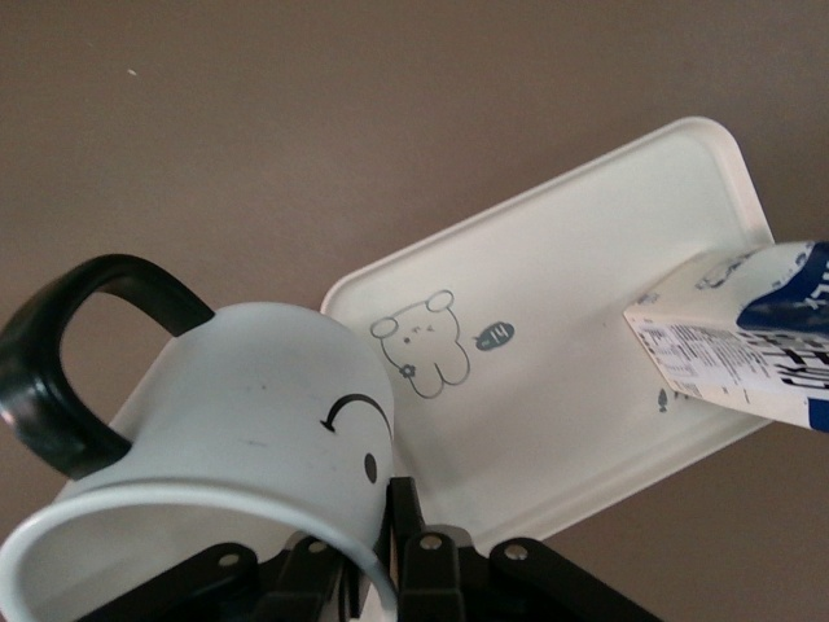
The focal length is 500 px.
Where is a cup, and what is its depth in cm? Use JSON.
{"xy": [246, 402], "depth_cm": 12.7}
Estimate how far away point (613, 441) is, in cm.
35.2
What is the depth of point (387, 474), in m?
0.149
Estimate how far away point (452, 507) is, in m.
0.344
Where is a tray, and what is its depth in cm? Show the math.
Position in the image: (557, 337)
Endpoints: (515, 197), (650, 485)
Apparent size = √((650 − 515)² + (485 − 197)²) = 318 px
True size ≈ 22.4 cm
Depth = focal length × true size ÷ apparent size = 500 × 22.4 ÷ 318 = 35.2 cm
